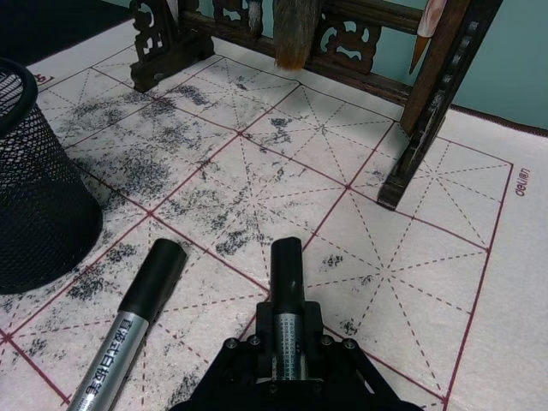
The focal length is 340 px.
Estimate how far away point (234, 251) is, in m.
0.209
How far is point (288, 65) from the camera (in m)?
0.236
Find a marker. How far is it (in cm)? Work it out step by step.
Location: (157, 277)
Endpoints: (114, 322), (143, 337)
Span in the image = sqrt((143 - 114)^2 + (337 - 322)^2) = 33 px
Real span: about 1.6 cm
Distance = focal length * real span / span in the image = 340 * 1.6 / 33 = 16.5 cm
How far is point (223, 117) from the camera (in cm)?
29.4
